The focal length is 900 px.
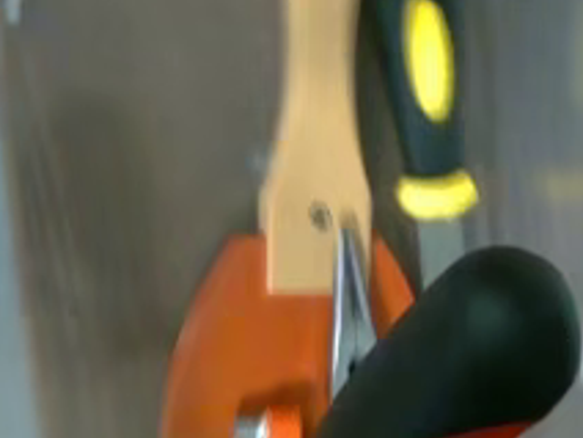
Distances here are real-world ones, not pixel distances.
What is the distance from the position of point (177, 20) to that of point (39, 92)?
4.9cm

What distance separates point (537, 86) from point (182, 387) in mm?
164

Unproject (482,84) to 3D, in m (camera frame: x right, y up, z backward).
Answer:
(0.068, 0.047, -0.317)

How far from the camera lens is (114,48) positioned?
11.39 inches

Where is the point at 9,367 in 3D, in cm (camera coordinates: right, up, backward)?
(-9.0, -4.8, -28.6)

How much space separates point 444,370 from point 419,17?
22.8 centimetres

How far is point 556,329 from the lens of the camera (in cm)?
6.7

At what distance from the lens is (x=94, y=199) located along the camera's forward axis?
0.290 metres

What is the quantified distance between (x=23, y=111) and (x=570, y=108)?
0.190 metres

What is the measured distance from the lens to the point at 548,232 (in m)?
0.325

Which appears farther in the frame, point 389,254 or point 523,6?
point 523,6

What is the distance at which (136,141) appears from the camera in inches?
11.49

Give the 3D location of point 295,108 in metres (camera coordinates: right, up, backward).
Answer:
(0.002, 0.034, -0.283)

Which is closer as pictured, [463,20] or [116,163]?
[116,163]

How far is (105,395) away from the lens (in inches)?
11.52

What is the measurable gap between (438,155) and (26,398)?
15.5 cm

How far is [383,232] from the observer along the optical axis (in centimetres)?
29.7

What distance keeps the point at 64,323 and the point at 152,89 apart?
8.0 cm

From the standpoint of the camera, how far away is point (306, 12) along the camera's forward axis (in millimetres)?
281

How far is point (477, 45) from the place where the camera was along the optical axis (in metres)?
0.316

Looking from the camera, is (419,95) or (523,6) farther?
(523,6)
